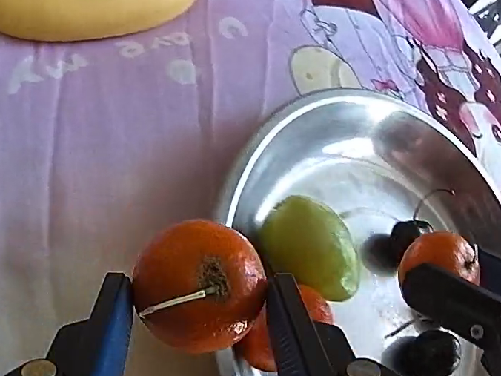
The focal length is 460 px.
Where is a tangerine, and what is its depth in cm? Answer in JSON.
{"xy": [199, 285], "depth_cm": 11.0}
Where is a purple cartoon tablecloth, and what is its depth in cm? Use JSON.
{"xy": [12, 180], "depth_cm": 18.1}
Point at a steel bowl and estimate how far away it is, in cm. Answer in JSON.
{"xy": [353, 117], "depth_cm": 24.4}
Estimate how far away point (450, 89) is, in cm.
34.2
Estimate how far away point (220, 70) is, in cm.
24.7
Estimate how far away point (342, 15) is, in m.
0.332
